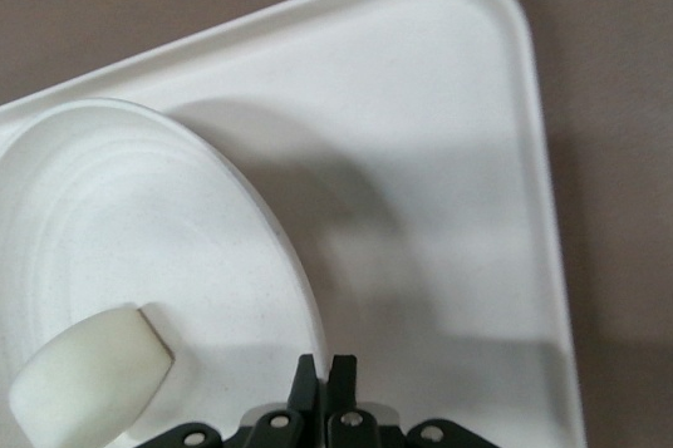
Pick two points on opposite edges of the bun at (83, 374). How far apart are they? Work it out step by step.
True size ≈ 4.5 cm
Edge pixels: (55, 336), (125, 429)
Apparent size = sqrt((125 - 55)^2 + (429 - 336)^2) = 116 px
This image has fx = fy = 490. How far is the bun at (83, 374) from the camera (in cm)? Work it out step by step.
Distance = focal length * true size / apparent size = 490 * 4.5 / 116 = 19.0 cm
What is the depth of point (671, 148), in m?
0.138
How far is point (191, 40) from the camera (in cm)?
19.8
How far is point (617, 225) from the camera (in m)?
0.146
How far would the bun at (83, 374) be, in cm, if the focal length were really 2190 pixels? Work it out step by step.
Distance = focal length * true size / apparent size = 2190 * 4.5 / 116 = 85.0 cm
